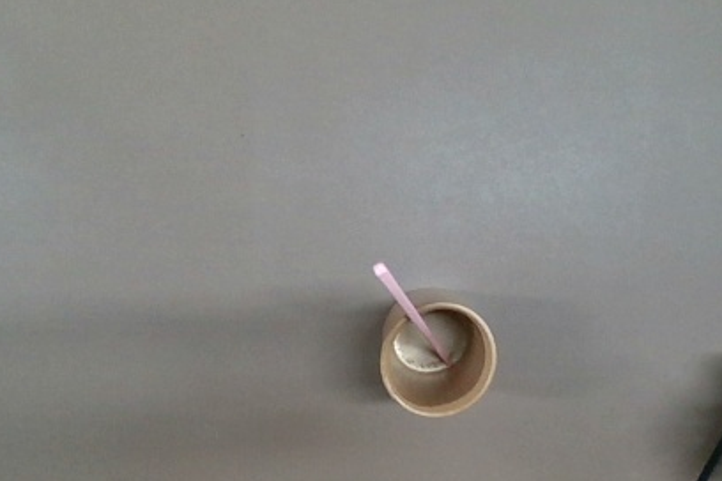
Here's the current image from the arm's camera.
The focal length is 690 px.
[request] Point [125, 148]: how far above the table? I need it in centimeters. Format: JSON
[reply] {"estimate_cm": 0}
